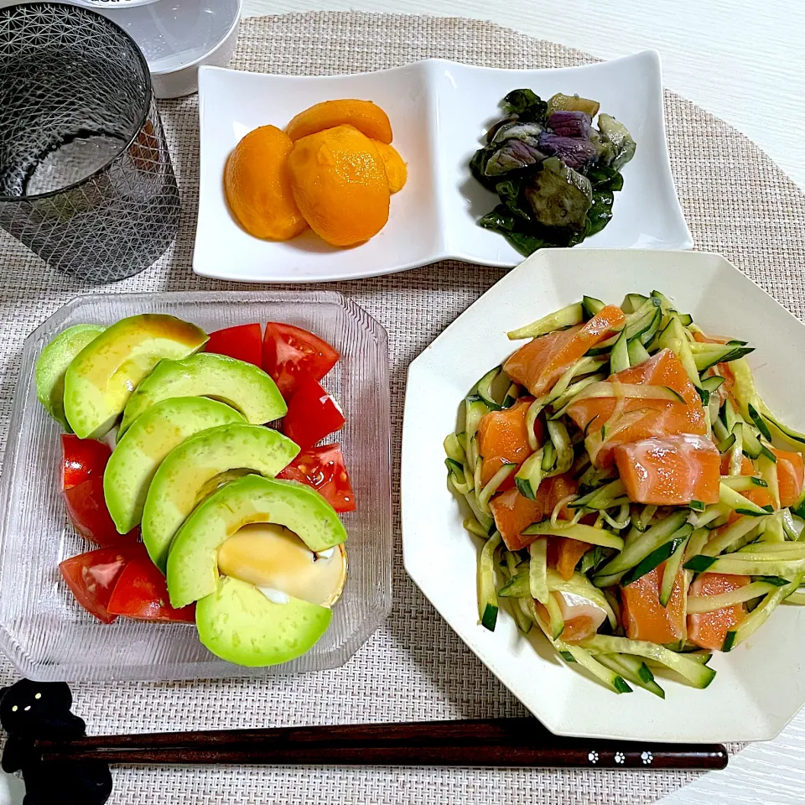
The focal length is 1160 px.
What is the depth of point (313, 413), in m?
0.406
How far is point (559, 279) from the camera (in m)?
0.426
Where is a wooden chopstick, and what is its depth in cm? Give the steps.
Position in the image: (388, 749)
Edges: (41, 744), (725, 754)
Span in pixels = sqrt((725 - 41)^2 + (754 - 744)^2) = 684 px
Physical span: about 23.3 cm
Distance = focal length * physical span / span in pixels = 1160 * 23.3 / 684 = 39.5 cm
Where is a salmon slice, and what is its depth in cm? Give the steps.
Position in the image: (640, 410)
Edges: (584, 440), (693, 386)
Span in pixels = sqrt((693 - 584)^2 + (440 - 386)^2) = 122 px
Physical span: about 4.1 cm
Distance = focal length * physical span / span in pixels = 1160 * 4.1 / 122 = 39.0 cm
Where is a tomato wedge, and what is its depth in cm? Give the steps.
Position in the image: (146, 594)
Edges: (119, 578), (193, 622)
Span in pixels = sqrt((193 - 119)^2 + (622 - 578)^2) = 86 px
Physical span: about 2.8 cm
Distance = focal length * physical span / span in pixels = 1160 * 2.8 / 86 = 37.8 cm
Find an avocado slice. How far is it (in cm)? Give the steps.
Position in the image: (239, 514)
Edges: (167, 566), (319, 495)
Span in pixels = sqrt((319 - 167)^2 + (566 - 495)^2) = 168 px
Physical span: about 5.3 cm
Distance = focal length * physical span / span in pixels = 1160 * 5.3 / 168 = 36.6 cm
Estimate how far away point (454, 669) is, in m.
0.413
